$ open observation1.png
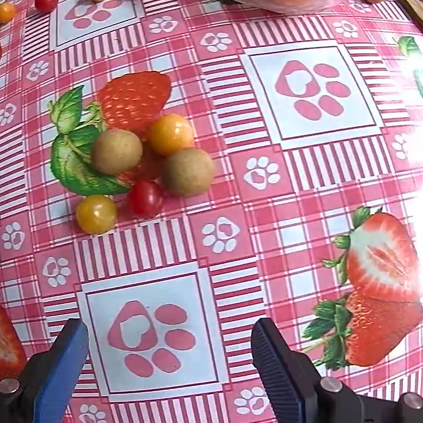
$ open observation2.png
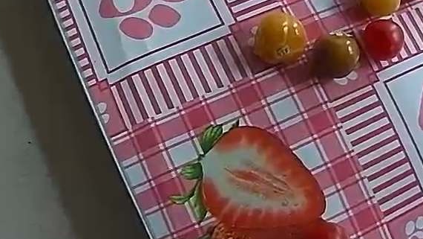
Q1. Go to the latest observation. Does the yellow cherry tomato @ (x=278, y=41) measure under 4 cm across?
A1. Yes

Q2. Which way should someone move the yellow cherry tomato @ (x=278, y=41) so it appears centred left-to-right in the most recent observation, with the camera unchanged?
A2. left

